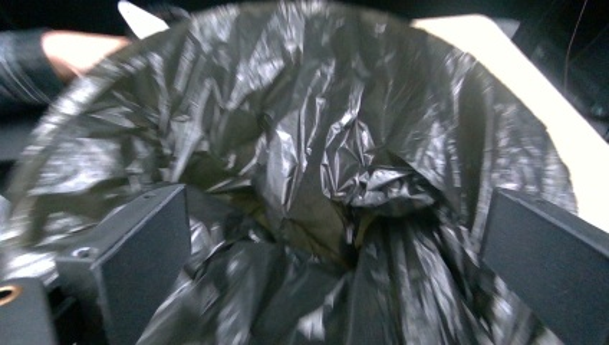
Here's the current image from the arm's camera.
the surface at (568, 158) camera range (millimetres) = 381
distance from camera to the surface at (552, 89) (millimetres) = 447
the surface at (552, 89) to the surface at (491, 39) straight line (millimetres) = 127
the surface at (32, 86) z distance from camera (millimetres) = 320
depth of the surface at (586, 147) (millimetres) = 392
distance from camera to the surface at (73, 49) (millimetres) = 313
